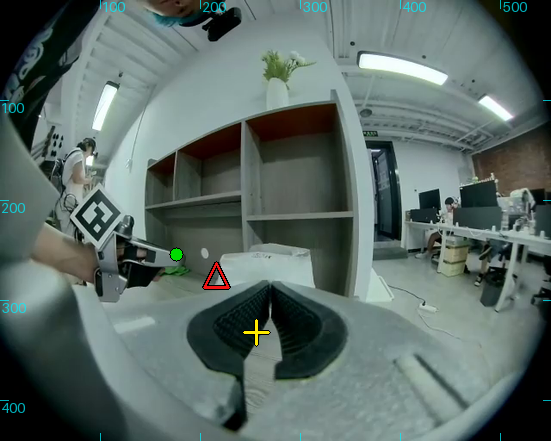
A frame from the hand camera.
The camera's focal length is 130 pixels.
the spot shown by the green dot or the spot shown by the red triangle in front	The spot shown by the green dot
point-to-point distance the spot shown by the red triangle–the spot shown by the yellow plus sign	52.9cm
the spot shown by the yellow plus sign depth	8.0cm
